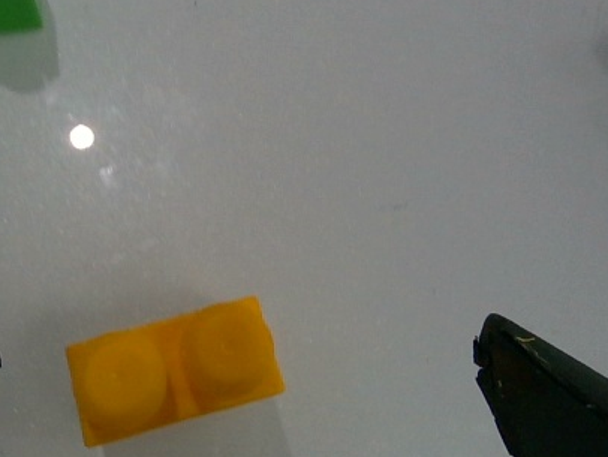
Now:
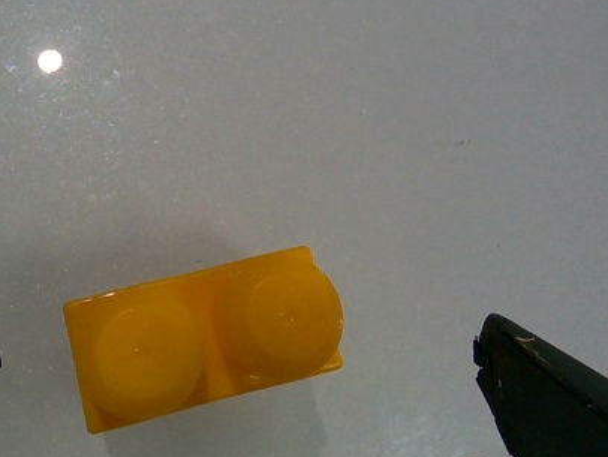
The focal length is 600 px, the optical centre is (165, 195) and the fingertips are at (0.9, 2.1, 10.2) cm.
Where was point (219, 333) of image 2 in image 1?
[185, 367]
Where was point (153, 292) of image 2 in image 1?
[131, 334]
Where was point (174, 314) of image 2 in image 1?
[144, 349]
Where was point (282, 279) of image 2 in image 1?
[224, 319]
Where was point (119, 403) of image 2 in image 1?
[104, 418]
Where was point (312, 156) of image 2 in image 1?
[272, 223]
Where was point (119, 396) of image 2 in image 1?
[103, 412]
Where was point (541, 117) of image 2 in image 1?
[467, 183]
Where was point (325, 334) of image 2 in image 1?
[258, 360]
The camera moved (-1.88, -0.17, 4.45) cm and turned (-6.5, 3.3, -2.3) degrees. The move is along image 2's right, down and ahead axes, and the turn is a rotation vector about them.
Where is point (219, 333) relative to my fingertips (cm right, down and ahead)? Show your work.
Same point in image 1: (185, 367)
Lens distortion: small
Without the rotation = (185, 367) rotated by (6.5, -3.3, 2.3) degrees = (145, 295)
Disparity in x = 145 - 219 = -74 px
Pixels from centre = 145 - 165 = -20 px
Depth = (focal length * move right - pixels from centre * move ahead) / disparity = (600 * (-1.88) - (-20) * 4.45) / (-74) = (-1128 - (-89)) / (-74) = -1039 / (-74) = 14.0 cm
Right of the camera = (x - centre x) * depth / focal length = (219 - 165) * 14.0 / 600 = 1.3 cm
Down from the camera = (y - centre y) * depth / focal length = (333 - 195) * 14.0 / 600 = 3.2 cm
From the fingertips = (right, down, depth) - fingertips = (1.3, 3.2, 14.0) - (0.9, 2.1, 10.2) = (0.4, 1.1, 3.8) cm
Between the fingers? no
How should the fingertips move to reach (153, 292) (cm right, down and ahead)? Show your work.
Same point in image 1: (131, 334)
Lens distortion: small
Without the rotation = (131, 334) rotated by (6.5, -3.3, 2.3) degrees = (93, 262)
Disparity in x = 93 - 153 = -60 px
Pixels from centre = 93 - 165 = -72 px
Depth = (focal length * move right - pixels from centre * move ahead) / disparity = (600 * (-1.88) - (-72) * 4.45) / (-60) = (-1128 - (-320.4)) / (-60) = -807.6 / (-60) = 13.5 cm
Right of the camera = (x - centre x) * depth / focal length = (153 - 165) * 13.5 / 600 = -0.3 cm
Down from the camera = (y - centre y) * depth / focal length = (292 - 195) * 13.5 / 600 = 2.2 cm
From the fingertips = (right, down, depth) - fingertips = (-0.3, 2.2, 13.5) - (0.9, 2.1, 10.2) = (-1.2, 0.1, 3.3) cm
Between the fingers? no
